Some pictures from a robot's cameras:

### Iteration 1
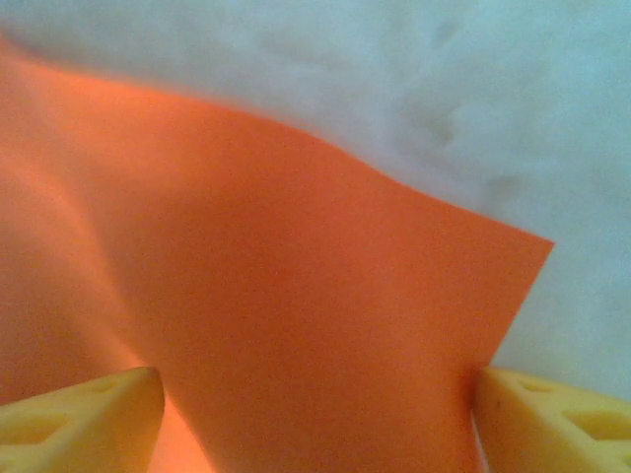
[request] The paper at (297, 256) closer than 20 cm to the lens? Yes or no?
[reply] Yes.

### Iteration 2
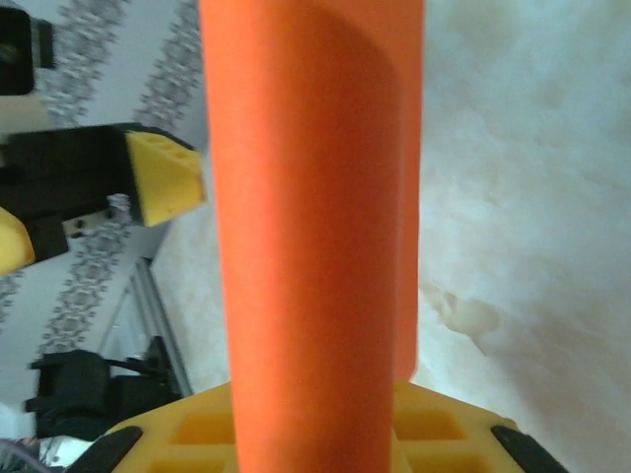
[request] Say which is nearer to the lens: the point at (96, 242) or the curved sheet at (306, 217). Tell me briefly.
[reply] Should be the curved sheet at (306, 217).

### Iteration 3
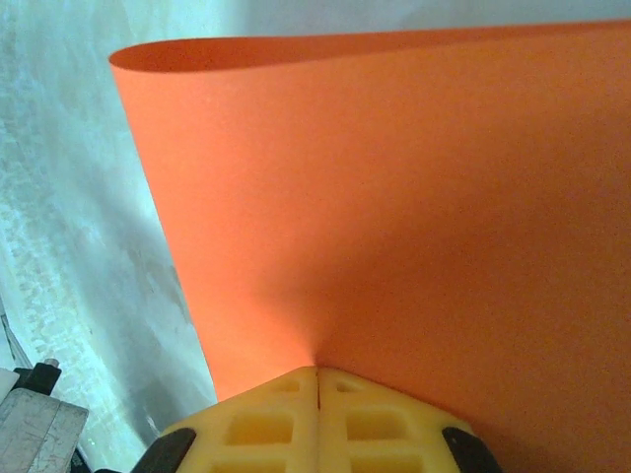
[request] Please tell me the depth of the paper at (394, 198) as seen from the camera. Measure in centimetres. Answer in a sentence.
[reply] It's about 6.3 cm away.
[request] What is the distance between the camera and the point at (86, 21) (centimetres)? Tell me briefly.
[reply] 13.4 cm, roughly.
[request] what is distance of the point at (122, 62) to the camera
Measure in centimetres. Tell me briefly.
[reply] Approximately 9.2 cm.

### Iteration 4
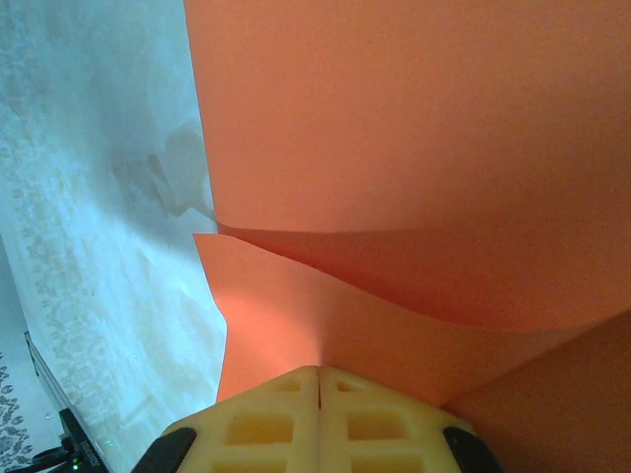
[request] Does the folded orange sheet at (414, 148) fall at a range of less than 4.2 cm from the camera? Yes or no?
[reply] No.

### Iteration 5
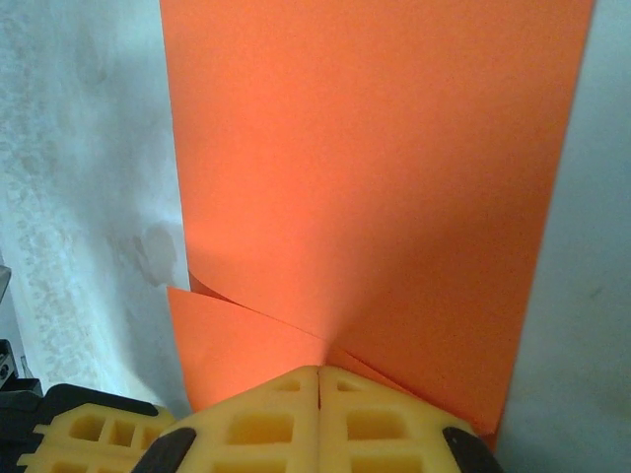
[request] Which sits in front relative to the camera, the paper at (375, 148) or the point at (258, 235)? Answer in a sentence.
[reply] The paper at (375, 148) is closest.
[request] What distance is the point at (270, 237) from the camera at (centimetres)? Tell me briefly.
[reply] 9.9 cm, roughly.

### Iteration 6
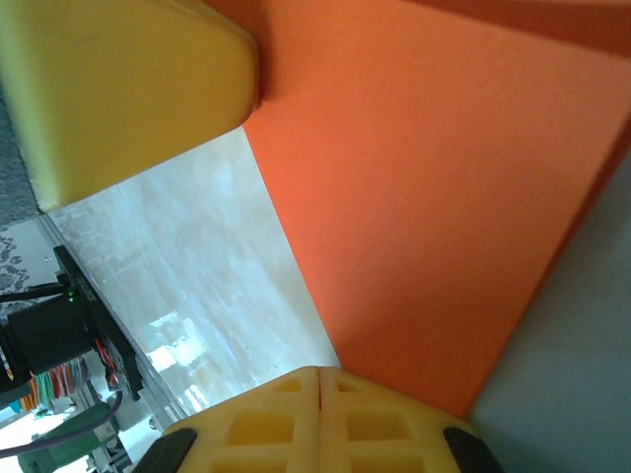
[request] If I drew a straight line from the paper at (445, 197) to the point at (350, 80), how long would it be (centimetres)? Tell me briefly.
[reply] Close to 2.3 cm.
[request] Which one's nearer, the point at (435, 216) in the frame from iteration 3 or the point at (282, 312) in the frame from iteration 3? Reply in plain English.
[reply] The point at (435, 216) in the frame from iteration 3, it seems.
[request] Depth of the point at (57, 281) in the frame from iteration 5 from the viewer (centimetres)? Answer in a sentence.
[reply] It's roughly 29.8 cm from the lens.
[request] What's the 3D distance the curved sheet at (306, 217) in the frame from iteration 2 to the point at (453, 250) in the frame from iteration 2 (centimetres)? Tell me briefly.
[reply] Somewhere around 23.7 cm.
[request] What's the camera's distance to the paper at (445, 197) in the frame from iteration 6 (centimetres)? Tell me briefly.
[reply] Roughly 5.6 cm.
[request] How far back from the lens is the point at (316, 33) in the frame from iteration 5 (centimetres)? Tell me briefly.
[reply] Approximately 7.6 cm.
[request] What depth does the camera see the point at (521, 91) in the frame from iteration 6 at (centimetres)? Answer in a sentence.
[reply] That's 4.4 cm.
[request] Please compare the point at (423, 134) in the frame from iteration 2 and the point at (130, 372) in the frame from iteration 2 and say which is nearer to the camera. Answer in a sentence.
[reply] The point at (423, 134) in the frame from iteration 2 sits closer.
